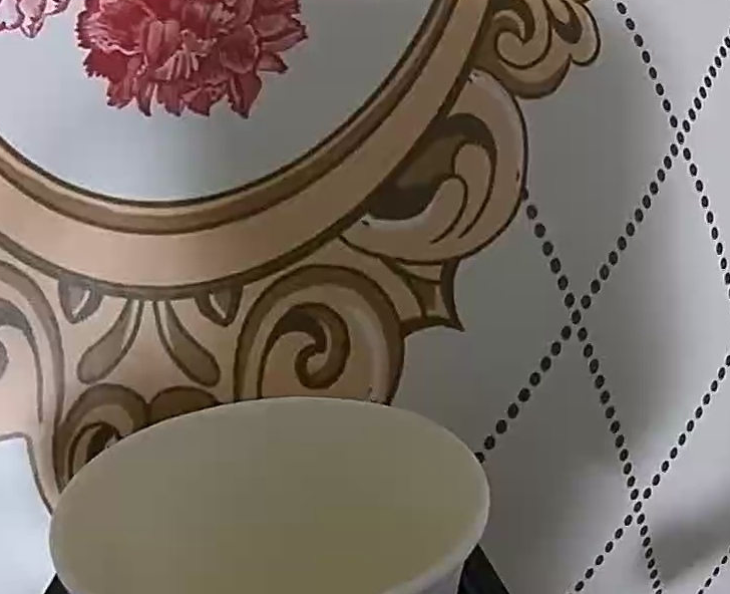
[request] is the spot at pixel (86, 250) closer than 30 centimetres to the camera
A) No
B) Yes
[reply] B) Yes
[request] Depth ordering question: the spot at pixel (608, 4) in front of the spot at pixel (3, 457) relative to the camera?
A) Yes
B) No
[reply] B) No
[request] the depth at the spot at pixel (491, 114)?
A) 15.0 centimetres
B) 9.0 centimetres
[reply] A) 15.0 centimetres
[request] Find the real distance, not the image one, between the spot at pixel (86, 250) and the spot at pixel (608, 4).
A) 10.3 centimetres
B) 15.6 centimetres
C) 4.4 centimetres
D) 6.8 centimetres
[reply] B) 15.6 centimetres
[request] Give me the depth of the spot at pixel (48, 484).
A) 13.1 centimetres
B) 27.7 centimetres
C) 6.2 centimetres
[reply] A) 13.1 centimetres
